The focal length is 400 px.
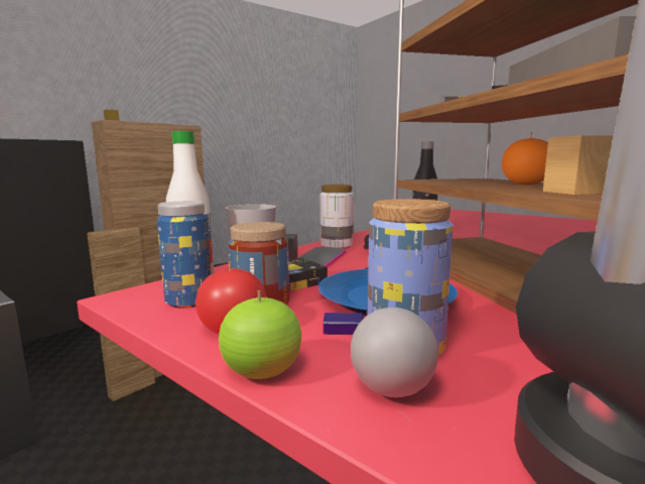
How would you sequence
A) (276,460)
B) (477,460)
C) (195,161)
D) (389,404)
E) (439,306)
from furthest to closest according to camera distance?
1. (276,460)
2. (195,161)
3. (439,306)
4. (389,404)
5. (477,460)

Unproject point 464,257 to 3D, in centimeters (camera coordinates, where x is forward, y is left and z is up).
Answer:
(72.5, -25.7, -2.8)

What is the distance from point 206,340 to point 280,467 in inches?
45.59

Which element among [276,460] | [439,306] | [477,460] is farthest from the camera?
[276,460]

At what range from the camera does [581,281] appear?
23.3cm

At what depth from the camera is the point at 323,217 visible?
861 millimetres

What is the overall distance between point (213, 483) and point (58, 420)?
2.581 feet

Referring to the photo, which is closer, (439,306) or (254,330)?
(254,330)

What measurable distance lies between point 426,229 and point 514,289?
0.270 metres

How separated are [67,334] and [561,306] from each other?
2.835m

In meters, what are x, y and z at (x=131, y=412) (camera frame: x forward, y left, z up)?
(1.681, 0.803, -0.718)

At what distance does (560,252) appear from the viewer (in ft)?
0.851

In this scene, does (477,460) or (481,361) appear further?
(481,361)

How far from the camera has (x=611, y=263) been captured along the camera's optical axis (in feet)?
0.711

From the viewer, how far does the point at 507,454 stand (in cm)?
26.6

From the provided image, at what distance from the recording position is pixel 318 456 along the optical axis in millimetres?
282

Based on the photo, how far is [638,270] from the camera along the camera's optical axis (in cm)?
20.3

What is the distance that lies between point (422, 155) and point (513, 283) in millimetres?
473

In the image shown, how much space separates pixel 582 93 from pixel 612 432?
39.2 centimetres

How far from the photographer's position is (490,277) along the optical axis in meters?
0.603

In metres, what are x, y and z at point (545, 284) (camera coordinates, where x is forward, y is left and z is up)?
(0.254, -0.142, -0.027)

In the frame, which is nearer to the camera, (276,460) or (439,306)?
(439,306)

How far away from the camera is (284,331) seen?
0.338 metres
